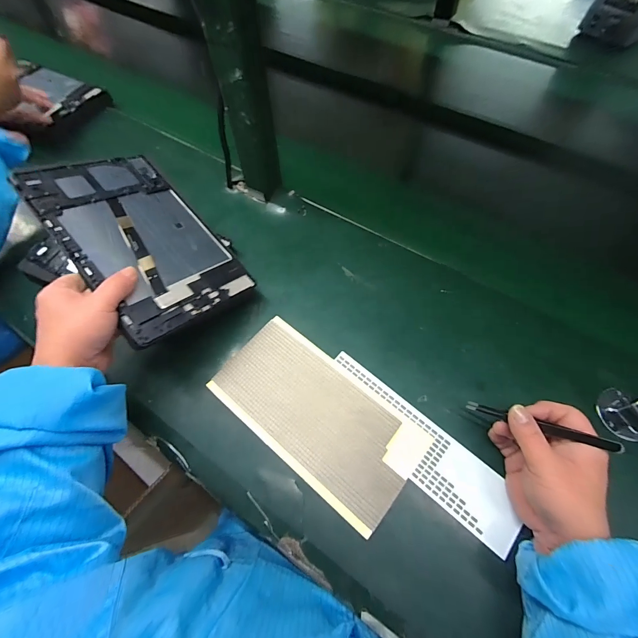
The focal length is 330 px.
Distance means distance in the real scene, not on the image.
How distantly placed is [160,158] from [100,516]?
531 millimetres

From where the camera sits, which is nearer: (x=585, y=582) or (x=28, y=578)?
(x=28, y=578)

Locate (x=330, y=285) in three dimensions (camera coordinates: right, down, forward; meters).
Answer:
(0.015, -0.046, 0.447)

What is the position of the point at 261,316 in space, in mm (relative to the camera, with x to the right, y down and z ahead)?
(-76, -3, 425)

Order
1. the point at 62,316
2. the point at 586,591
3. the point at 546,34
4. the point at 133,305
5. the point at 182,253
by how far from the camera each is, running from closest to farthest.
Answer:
the point at 586,591, the point at 62,316, the point at 133,305, the point at 182,253, the point at 546,34

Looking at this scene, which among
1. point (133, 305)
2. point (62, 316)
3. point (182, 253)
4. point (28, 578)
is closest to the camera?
point (28, 578)

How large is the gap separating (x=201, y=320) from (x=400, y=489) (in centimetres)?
30.2

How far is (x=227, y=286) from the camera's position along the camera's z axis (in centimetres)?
38.9

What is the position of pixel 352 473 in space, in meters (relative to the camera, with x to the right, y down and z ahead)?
(0.035, 0.160, 0.337)

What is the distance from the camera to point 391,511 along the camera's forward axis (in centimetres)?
32.4

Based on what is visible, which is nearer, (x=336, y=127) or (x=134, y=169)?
(x=134, y=169)

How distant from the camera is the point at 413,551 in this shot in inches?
12.27

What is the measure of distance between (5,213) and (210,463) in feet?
1.446

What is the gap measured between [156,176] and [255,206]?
0.141 m

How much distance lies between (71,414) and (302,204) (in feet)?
1.293

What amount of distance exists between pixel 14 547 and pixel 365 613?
278mm

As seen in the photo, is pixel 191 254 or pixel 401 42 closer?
pixel 191 254

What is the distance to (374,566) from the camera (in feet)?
0.998

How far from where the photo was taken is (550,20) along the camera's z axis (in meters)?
0.714

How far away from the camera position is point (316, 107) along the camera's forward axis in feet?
2.322

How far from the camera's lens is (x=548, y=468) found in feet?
0.909

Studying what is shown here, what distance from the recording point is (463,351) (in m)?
0.396

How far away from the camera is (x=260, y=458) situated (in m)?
0.347
